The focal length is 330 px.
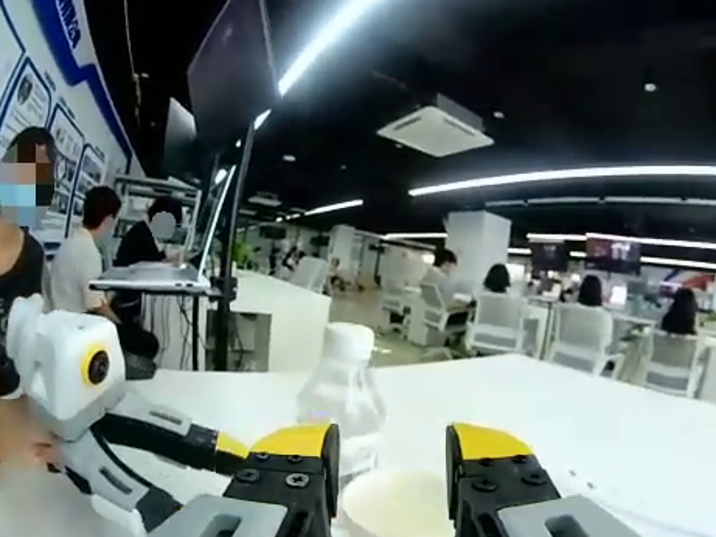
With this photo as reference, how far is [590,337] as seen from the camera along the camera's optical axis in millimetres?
1989

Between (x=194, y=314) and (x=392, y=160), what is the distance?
397.8 centimetres

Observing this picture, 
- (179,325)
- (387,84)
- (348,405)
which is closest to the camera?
(348,405)

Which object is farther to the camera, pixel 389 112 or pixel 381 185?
pixel 381 185

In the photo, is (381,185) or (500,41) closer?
(500,41)

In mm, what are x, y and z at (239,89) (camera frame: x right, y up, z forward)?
(-281, 416, 652)

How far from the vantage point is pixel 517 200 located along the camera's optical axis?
473.3 centimetres

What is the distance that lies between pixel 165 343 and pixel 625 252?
11.740 ft

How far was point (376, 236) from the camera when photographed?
5.51 meters

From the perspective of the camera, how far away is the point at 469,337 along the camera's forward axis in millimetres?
2934

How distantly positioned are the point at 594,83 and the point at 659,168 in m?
1.46

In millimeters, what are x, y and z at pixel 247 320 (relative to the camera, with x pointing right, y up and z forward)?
(-832, -383, 2368)

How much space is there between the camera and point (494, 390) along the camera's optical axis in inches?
24.03

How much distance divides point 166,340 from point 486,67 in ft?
10.30

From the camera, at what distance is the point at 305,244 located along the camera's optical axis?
5480 mm

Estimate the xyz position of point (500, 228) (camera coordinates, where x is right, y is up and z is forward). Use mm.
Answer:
(2155, 616, 4662)

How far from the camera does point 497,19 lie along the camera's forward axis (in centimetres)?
177.6

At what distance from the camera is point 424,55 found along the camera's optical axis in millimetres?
2417

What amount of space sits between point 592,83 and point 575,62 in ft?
1.02

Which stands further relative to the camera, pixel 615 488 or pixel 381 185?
pixel 381 185

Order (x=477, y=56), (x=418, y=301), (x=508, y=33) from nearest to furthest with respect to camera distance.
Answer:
(x=508, y=33)
(x=477, y=56)
(x=418, y=301)

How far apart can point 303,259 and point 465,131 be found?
210.8 cm

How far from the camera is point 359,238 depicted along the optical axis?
5505mm
